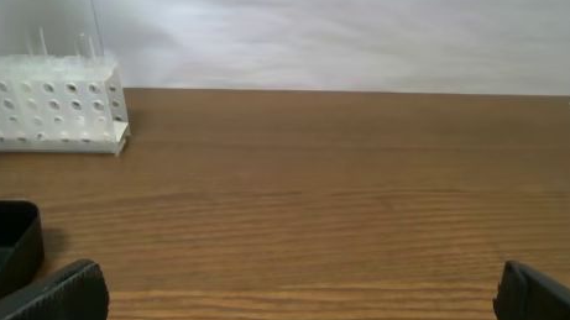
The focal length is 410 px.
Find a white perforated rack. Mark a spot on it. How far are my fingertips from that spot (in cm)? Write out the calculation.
Where the fingertips would meet: at (303, 282), depth: about 9.8 cm
White perforated rack: at (17, 103), depth: about 41.0 cm
Forward = object depth - fingertip depth = 41.0 - 9.8 = 31.2 cm
Right of the fingertips: about -29.1 cm
Down from the fingertips: about -9.0 cm
Distance = sqrt(forward^2 + right^2 + down^2) = sqrt(31.2^2 + (-29.1)^2 + (-9.0)^2) = 43.6 cm
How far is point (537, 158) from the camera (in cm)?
50.0
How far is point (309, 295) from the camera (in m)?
0.303
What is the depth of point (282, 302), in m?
0.297
